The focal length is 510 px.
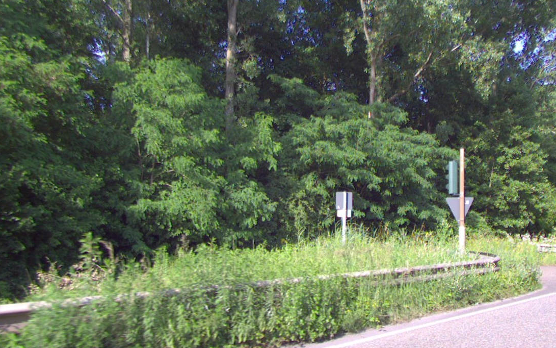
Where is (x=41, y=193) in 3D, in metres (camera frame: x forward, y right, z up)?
(14.71, -6.81, -0.56)

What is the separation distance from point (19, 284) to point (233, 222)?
9034 millimetres

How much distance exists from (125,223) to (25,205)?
22.2 feet

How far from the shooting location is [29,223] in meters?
13.6

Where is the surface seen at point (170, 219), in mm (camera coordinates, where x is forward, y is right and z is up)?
(19115, -4050, -1673)

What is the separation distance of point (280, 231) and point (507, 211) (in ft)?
68.8

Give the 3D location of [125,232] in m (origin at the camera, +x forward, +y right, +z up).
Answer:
(18.62, -5.62, -2.08)

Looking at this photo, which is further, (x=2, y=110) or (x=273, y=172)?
(x=273, y=172)

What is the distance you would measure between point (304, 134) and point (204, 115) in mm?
5272

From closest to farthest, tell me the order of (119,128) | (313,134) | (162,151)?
(162,151)
(119,128)
(313,134)

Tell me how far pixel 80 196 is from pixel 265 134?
1344 cm

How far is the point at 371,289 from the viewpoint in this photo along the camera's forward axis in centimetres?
766

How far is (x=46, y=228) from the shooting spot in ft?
47.1

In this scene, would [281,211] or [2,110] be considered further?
[281,211]

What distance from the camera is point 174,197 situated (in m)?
19.0

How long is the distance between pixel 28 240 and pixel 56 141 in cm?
454

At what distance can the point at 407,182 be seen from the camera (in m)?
28.3

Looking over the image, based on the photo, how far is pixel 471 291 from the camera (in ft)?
30.5

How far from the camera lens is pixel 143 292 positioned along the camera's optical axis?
5.23 metres

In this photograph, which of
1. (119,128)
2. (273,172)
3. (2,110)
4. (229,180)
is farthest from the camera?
(273,172)

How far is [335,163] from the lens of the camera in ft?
82.4

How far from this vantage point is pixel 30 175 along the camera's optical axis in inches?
576

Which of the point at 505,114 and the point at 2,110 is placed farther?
the point at 505,114
